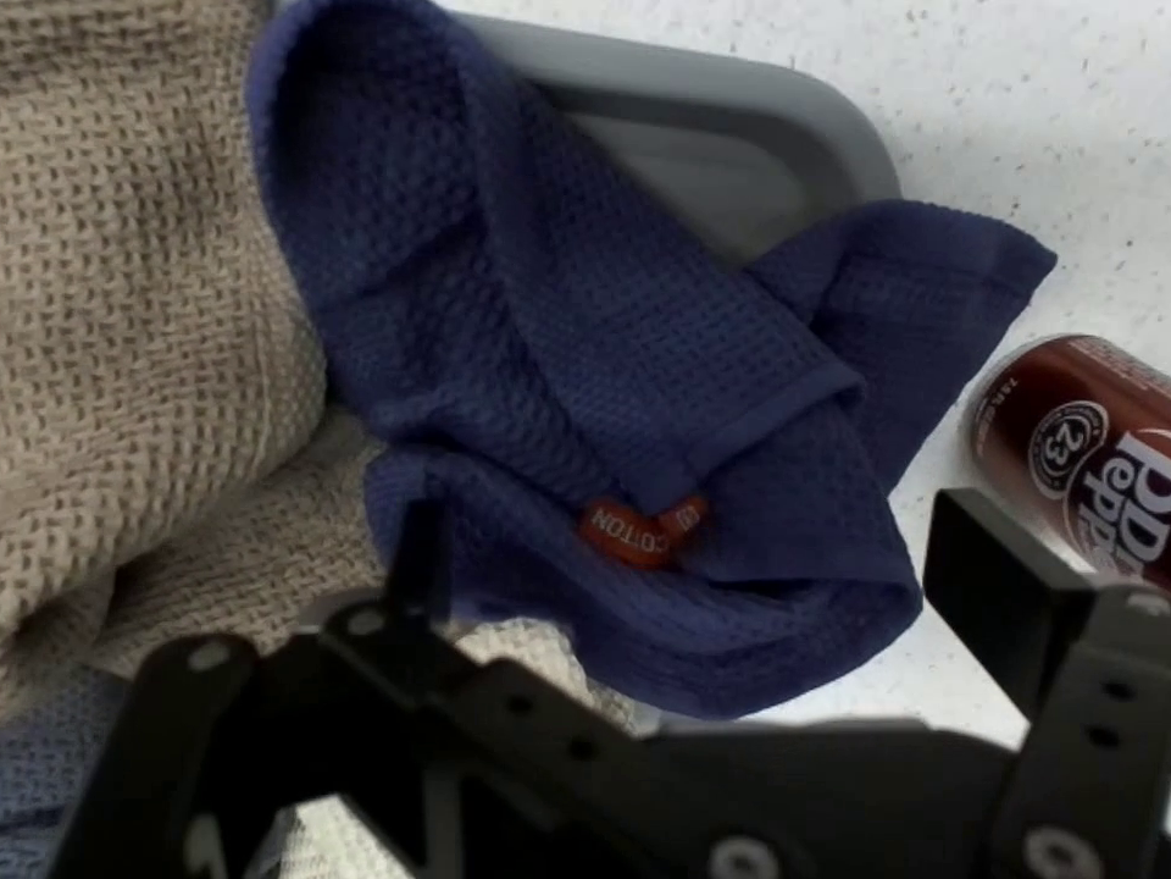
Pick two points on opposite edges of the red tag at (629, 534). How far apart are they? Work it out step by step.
Physical size ≈ 2.8 cm
Opposite edges: (581, 536), (692, 532)
Apparent size = √((692 − 581)² + (536 − 532)²) = 111 px
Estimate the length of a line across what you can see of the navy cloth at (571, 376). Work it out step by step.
Physical size ≈ 11.8 cm
Opposite edges: (477, 621), (645, 185)
Apparent size = √((645 − 477)² + (621 − 185)²) = 467 px
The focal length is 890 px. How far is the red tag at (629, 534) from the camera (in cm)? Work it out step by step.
Depth = focal length × physical size ÷ apparent size = 890 × 2.8 ÷ 111 = 22.5 cm
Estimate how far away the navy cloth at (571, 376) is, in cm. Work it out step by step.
Depth = focal length × physical size ÷ apparent size = 890 × 11.8 ÷ 467 = 22.5 cm
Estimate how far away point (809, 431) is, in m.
0.222
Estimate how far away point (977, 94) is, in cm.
24.3
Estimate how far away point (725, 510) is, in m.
0.228
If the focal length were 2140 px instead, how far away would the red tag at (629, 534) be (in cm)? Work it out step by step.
Depth = focal length × physical size ÷ apparent size = 2140 × 2.8 ÷ 111 = 54.0 cm
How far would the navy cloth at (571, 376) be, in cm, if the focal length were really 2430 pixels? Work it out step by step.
Depth = focal length × physical size ÷ apparent size = 2430 × 11.8 ÷ 467 = 61.4 cm
